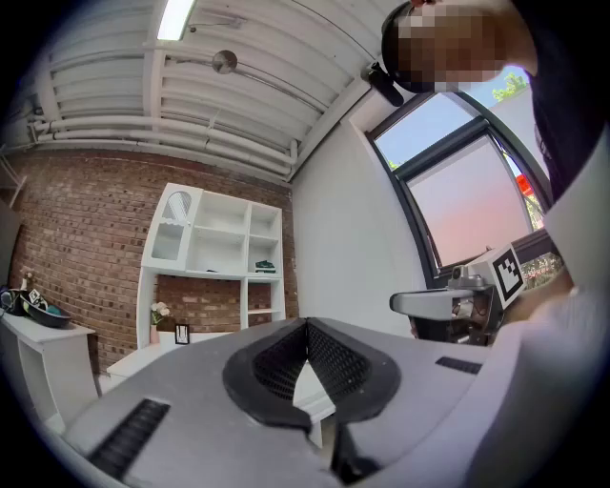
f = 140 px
Pixel <429, 248> has a depth from the camera of 81.4 centimetres.
From the viewpoint of this photo, pixel <325, 288> is 125.0 centimetres away.
As the crow flies, pixel <429, 248> to pixel <347, 294> is 68.8 centimetres.
Measured point to point, pixel <358, 205> and pixel <325, 288> are 76.7 centimetres apart.
Between pixel <181, 264> and pixel <347, 294>, the one more in the foreground is pixel <181, 264>.
In this image, the depth of pixel <265, 181> is roughly 183.8 centimetres.
The distance of pixel <265, 181> from pixel <181, 264> is about 148.2 centimetres.
